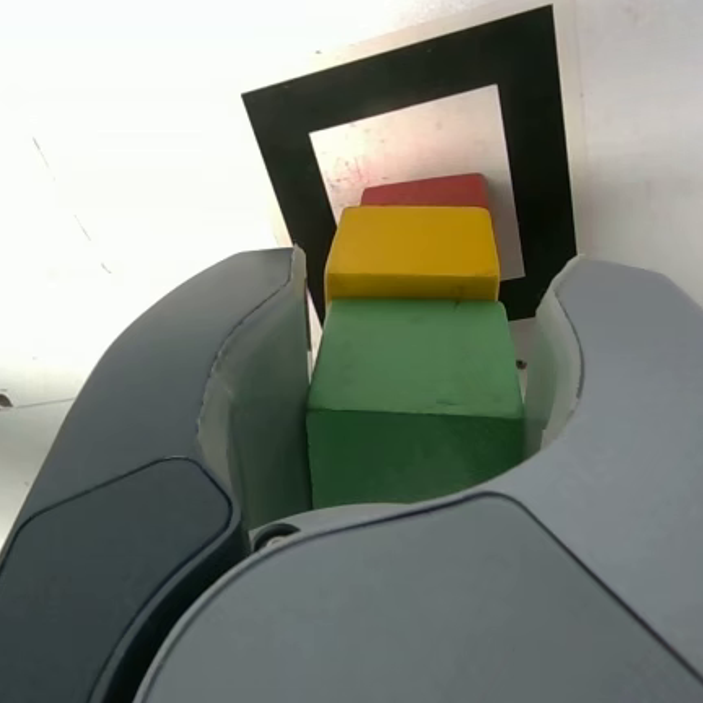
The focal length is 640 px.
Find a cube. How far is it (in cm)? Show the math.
Position in the image: (462, 189)
Endpoints: (363, 191), (485, 191)
Size in the image = 485 - 363 = 122 px
Actual size: about 4.0 cm
Depth = focal length * actual size / size in the image = 640 * 4.0 / 122 = 21.0 cm
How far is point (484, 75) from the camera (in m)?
0.19
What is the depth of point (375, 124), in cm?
20.7
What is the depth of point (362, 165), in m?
0.21
